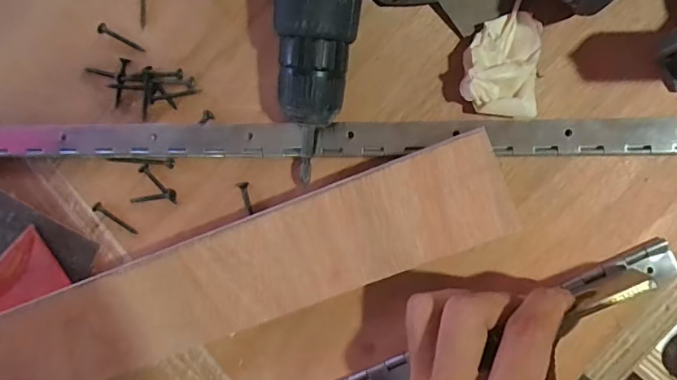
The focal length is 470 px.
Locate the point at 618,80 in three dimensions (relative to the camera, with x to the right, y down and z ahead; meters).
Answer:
(0.165, -0.064, 0.268)

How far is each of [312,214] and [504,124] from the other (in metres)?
0.125

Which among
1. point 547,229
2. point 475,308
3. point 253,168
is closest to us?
point 475,308

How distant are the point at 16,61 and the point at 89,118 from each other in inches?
2.80

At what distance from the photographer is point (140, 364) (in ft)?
1.036

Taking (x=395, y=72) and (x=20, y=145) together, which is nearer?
(x=395, y=72)

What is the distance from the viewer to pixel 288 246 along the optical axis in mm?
278

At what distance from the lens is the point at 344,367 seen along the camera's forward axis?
30.0 cm

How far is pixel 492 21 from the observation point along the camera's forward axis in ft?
0.888

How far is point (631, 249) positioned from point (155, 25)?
1.080ft

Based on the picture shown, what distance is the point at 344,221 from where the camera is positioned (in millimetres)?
272

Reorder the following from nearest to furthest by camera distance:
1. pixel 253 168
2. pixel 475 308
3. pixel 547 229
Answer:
1. pixel 475 308
2. pixel 547 229
3. pixel 253 168

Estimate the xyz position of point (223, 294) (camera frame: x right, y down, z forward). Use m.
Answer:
(-0.068, 0.062, 0.287)

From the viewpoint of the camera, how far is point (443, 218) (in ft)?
0.875

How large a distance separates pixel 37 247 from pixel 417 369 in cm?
26.0

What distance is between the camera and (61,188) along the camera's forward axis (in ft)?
1.098

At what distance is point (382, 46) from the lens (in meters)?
0.293

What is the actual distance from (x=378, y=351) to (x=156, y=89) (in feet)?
0.722

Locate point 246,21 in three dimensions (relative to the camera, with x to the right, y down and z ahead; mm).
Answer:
(-59, -109, 304)

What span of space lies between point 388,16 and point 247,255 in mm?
170

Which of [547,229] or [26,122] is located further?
[26,122]

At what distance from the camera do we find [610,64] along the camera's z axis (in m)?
0.269

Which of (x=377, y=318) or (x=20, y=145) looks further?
(x=20, y=145)
